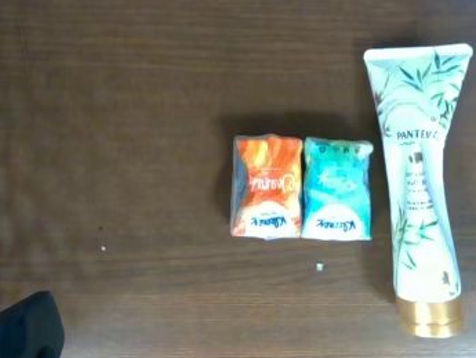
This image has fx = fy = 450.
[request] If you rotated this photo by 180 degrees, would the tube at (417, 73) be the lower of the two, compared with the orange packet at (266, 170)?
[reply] yes
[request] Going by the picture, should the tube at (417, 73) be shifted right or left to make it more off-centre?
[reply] right
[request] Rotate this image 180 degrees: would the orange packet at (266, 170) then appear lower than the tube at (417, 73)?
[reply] no
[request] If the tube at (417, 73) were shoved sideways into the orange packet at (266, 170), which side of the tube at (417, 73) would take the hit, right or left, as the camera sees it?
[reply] left
